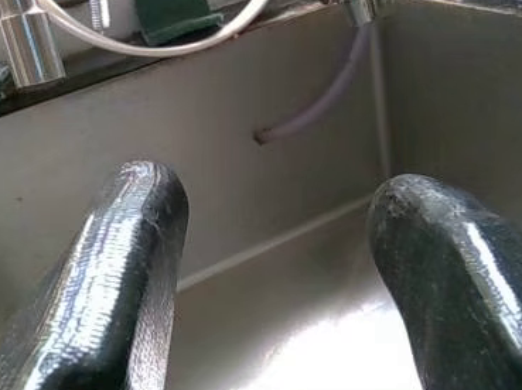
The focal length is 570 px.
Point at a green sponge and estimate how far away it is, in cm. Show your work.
Pixel: (174, 10)
Opposite edges: (139, 19), (208, 3)
Span in pixels = sqrt((208 - 139)**2 + (19 - 3)**2) = 71 px
Real span ~ 6.2 cm
Depth = focal length * real span / span in pixels = 570 * 6.2 / 71 = 49.8 cm
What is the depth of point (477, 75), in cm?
44.2
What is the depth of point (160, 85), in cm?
47.3
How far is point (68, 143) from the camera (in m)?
0.457
